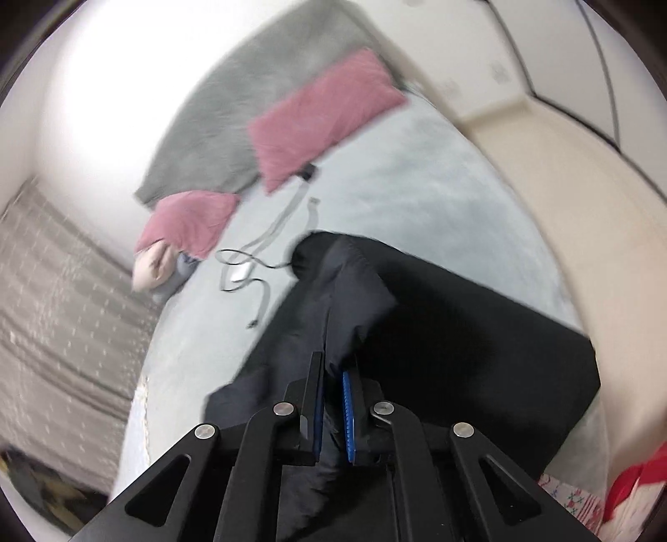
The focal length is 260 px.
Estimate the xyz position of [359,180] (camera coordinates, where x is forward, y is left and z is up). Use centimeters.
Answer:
(56.3, -5.8, 26.6)

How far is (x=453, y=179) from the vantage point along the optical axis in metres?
0.371

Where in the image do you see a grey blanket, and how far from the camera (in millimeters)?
[234, 117], 961 millimeters

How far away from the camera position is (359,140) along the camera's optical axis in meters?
0.714

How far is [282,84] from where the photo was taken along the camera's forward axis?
32.60 inches

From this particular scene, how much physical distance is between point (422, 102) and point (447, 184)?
54.8 cm

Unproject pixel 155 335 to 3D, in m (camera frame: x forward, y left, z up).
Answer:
(1.288, 1.092, -0.253)

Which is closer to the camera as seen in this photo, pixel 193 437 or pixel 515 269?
pixel 193 437

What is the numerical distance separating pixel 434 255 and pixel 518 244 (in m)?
0.116

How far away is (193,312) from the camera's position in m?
0.923

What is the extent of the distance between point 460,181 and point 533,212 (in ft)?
1.676

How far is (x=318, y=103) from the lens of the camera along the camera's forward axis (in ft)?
2.531

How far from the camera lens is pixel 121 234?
174.4 centimetres

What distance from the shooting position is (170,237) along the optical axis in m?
1.127

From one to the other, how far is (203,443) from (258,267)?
66.6cm

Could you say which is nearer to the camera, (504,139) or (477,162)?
(477,162)

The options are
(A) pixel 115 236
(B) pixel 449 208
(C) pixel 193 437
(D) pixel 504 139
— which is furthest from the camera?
(A) pixel 115 236

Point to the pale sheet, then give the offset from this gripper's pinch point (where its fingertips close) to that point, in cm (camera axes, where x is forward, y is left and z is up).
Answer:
[417, 200], offset (27.1, -13.7, 19.3)

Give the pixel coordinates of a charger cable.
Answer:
(249, 267)

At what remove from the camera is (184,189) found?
129.0cm
